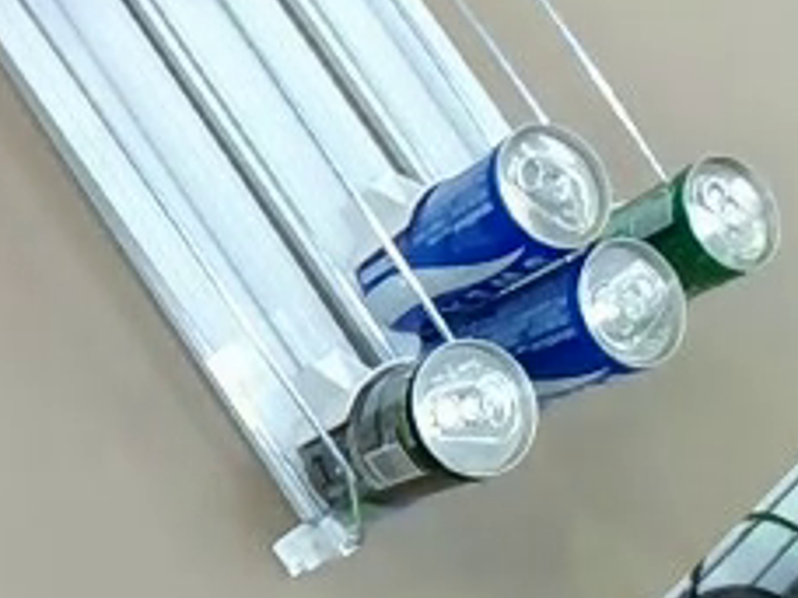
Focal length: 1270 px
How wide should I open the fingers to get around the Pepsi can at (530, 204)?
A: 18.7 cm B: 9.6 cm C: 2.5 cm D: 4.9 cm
D
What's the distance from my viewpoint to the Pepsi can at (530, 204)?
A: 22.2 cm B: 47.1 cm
B
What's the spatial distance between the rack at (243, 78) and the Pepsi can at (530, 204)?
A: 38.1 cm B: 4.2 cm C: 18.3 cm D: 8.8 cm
C
